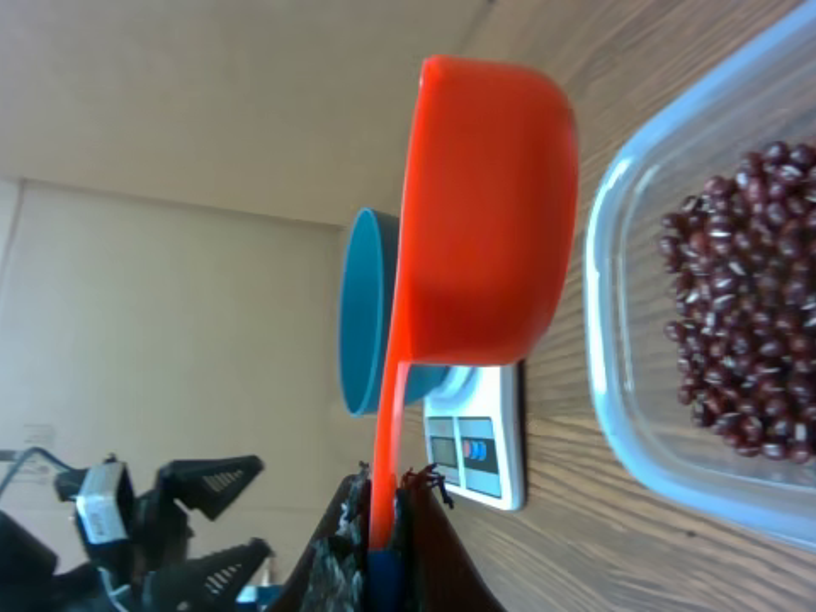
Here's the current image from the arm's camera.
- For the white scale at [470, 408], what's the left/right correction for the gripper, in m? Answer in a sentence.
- Seen from the wrist camera, the white scale at [470, 408] is offset from the fingertips by 0.051 meters right.
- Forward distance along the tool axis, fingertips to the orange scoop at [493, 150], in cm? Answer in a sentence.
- Along the tool axis, the orange scoop at [493, 150] sits beyond the tool tip by 2.6 centimeters.
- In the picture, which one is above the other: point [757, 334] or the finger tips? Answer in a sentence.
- Point [757, 334] appears above the finger tips in the picture.
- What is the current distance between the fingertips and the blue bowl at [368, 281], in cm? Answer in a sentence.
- The blue bowl at [368, 281] sits 42.8 centimeters from the gripper's fingertips.
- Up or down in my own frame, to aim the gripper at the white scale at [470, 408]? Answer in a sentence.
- In the gripper's own frame, the vertical direction toward the white scale at [470, 408] is down.
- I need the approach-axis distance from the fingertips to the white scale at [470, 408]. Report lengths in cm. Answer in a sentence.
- Along the gripper's pointing direction, the white scale at [470, 408] lies ahead of the fingertips by 27.5 centimeters.
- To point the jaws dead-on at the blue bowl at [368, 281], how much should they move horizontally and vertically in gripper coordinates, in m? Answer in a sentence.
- Aligning the claw with the blue bowl at [368, 281] in the gripper's frame takes 0.033 meters left and 0.125 meters down.
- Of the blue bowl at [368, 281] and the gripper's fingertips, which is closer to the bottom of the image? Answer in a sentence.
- The gripper's fingertips are nearer the bottom of the image than the blue bowl at [368, 281].
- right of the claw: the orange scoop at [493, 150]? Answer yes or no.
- yes
